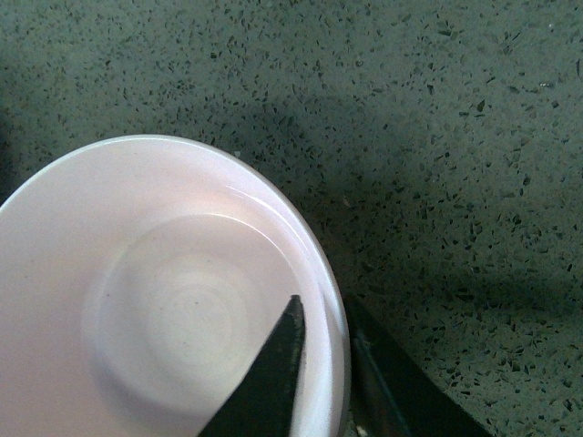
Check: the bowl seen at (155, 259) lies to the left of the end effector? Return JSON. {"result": true}
